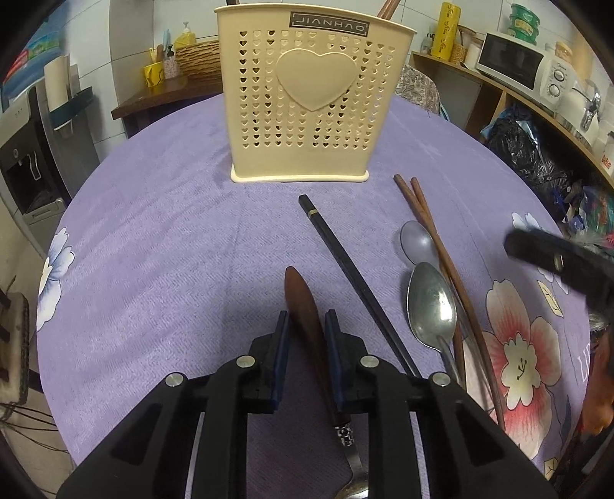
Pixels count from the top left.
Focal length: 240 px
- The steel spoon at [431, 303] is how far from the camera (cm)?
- 12.4 cm.
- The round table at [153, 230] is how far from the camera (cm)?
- 15.6 cm.
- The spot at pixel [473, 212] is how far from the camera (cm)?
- 21.5 cm.
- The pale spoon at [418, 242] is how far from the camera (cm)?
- 15.9 cm.
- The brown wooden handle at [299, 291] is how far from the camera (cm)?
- 13.4 cm.
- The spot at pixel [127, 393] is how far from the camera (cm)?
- 8.7 cm.
